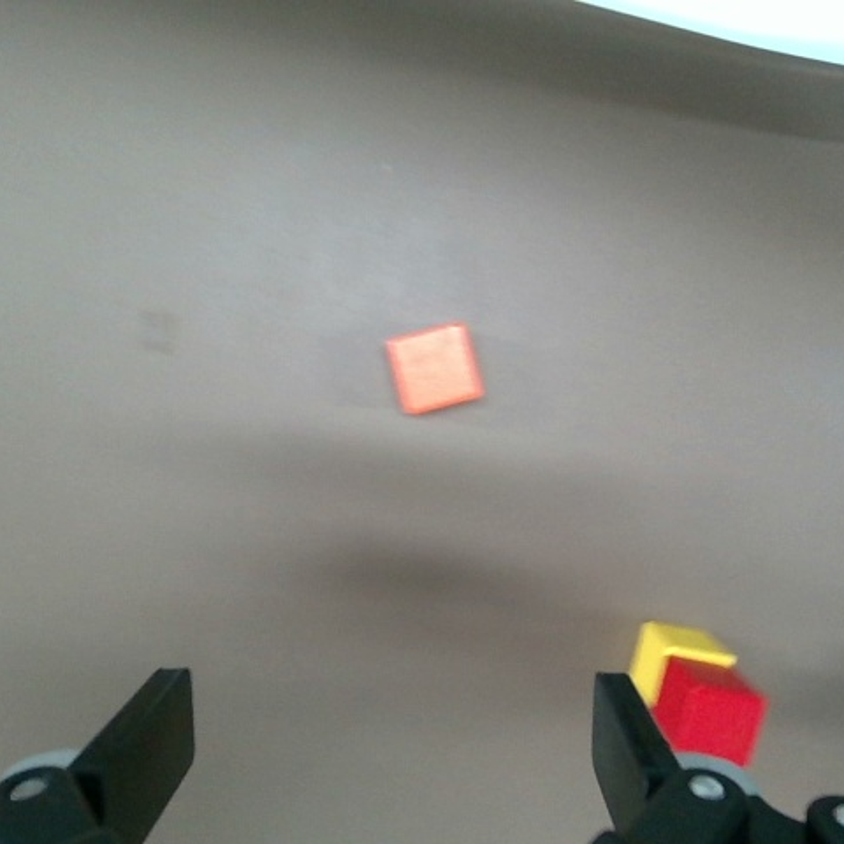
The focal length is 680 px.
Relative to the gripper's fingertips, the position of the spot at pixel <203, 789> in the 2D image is lower.
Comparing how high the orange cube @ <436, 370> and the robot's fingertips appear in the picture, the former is higher.
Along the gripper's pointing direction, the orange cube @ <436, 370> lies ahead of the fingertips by 11.1 in.
